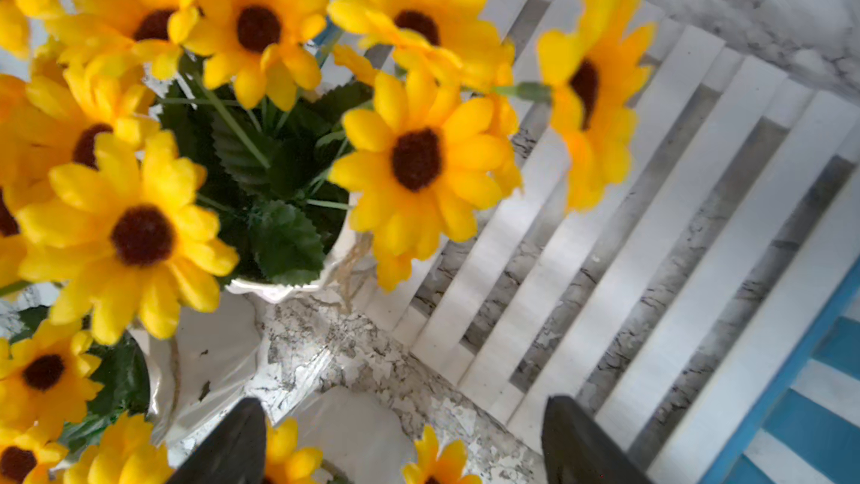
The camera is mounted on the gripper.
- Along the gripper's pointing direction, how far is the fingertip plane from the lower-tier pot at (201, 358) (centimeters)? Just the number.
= 8.9
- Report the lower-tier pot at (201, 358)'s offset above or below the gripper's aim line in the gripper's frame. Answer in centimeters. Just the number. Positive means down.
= 7.9
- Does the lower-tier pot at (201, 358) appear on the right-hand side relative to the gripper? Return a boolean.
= False
